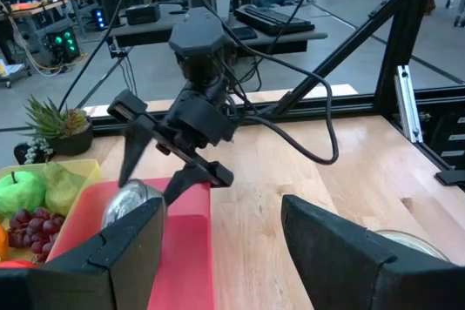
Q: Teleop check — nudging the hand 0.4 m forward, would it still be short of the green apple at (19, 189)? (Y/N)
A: N
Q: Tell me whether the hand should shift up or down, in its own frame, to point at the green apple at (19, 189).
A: down
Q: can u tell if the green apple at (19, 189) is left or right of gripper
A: left
